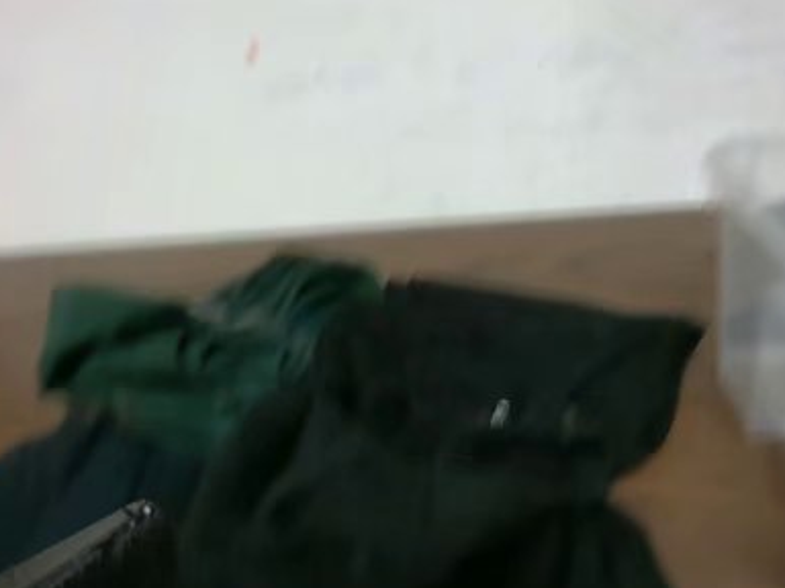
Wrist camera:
Q1. How much more must the gripper move forward for its fingers to be level with the black garment at (405, 540) (m)? Leave out the unit.
A1. 0.098

Q2. vertical offset, wrist-cam image, gripper line to the black garment at (405, 540)
Answer in m.
A2. 0.103 down

Q3. The black garment at (405, 540) is on the left or the right of the end effector?
A3. left

